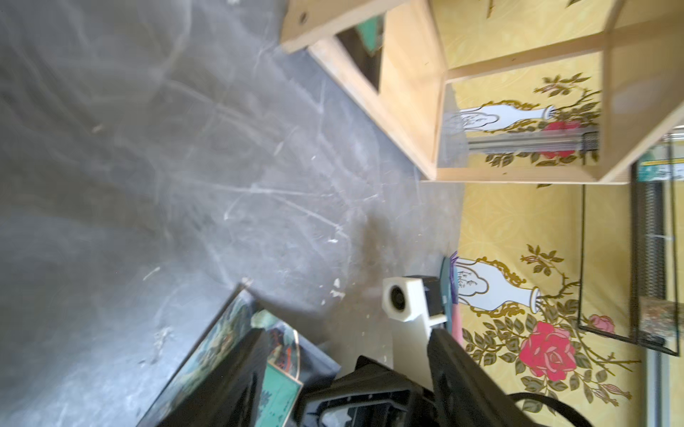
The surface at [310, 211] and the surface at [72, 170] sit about 124 mm from each other.
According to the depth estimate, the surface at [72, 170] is 85 mm from the camera.
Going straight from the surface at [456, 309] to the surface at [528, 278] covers 276 mm.
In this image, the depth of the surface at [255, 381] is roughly 88 mm.
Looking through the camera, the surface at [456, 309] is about 558 mm away.
